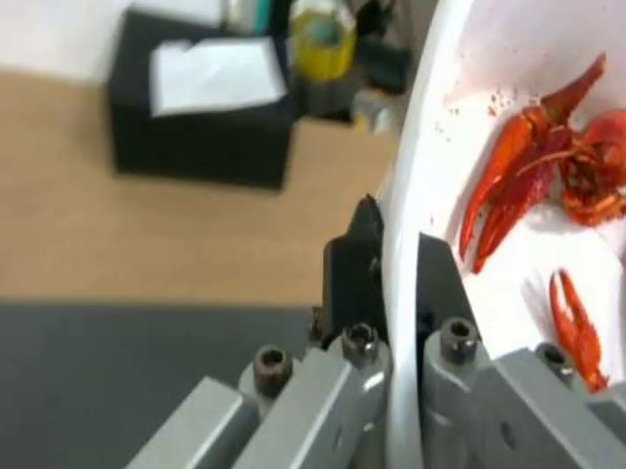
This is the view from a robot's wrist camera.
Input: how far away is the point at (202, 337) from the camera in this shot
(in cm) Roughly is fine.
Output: 45 cm
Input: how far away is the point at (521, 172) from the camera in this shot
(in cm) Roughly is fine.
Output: 20 cm
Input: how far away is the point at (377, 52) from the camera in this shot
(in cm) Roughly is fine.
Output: 208 cm
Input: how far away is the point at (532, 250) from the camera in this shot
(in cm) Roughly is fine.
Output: 21 cm
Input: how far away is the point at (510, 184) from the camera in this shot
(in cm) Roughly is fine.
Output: 20 cm
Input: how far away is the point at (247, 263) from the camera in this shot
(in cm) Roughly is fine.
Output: 50 cm
